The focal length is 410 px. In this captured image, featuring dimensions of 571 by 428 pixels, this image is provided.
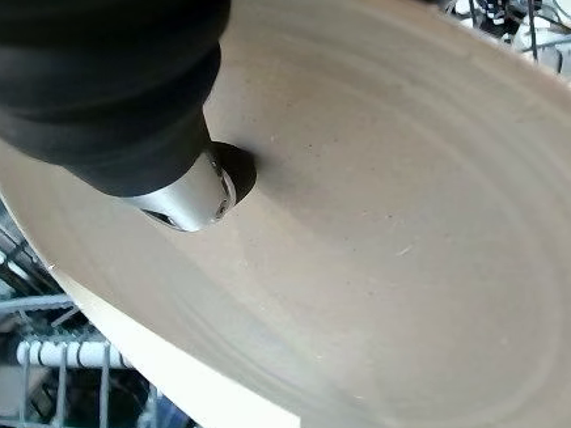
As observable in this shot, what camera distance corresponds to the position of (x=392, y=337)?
12.3cm

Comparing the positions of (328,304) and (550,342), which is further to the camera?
(328,304)

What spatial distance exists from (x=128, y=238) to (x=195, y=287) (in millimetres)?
34

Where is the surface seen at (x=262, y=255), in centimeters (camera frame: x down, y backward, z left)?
(1.4, -13.7, 0.8)

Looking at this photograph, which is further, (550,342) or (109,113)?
(550,342)

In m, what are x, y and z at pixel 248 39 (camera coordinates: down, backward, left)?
(-0.030, -0.071, 0.007)

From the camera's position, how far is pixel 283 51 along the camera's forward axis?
72 millimetres

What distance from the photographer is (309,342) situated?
6.27 inches

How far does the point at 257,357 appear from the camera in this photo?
0.180 metres

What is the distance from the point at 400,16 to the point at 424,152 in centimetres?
2.8

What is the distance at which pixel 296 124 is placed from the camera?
8.9 cm

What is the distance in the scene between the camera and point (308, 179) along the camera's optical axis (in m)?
0.100

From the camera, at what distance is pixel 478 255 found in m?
0.089

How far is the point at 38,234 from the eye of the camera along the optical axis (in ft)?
0.557

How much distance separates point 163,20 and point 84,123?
0.057 feet

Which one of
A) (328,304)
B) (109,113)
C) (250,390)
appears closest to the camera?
(109,113)

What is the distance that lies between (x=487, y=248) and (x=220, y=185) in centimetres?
5.8

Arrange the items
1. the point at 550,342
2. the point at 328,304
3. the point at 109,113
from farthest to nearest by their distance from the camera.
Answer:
1. the point at 328,304
2. the point at 550,342
3. the point at 109,113

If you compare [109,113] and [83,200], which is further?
[83,200]

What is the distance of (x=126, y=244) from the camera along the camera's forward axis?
169mm

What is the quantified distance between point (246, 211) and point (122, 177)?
0.193ft

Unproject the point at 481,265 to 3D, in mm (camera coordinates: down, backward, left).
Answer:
(11, -90, -42)

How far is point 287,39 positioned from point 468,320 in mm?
78
